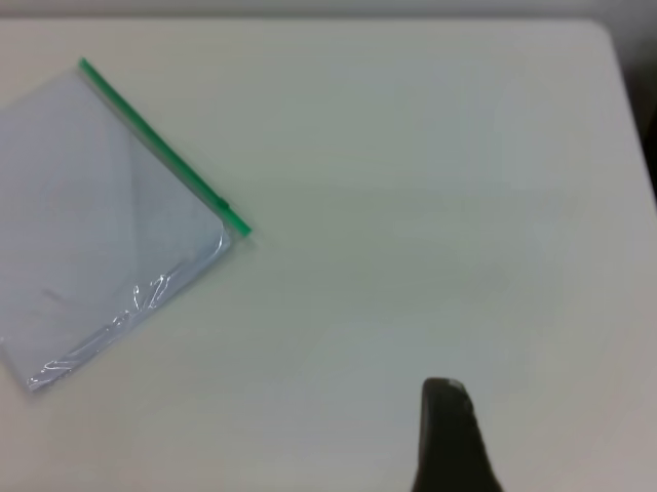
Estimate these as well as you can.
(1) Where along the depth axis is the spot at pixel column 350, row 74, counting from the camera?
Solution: I'd say 66.5 cm.
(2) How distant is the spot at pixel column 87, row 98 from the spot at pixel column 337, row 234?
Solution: About 30.5 cm apart.
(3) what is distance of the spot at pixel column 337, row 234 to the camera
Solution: The depth is 57.7 cm.
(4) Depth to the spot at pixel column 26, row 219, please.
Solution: I'd estimate 59.0 cm.
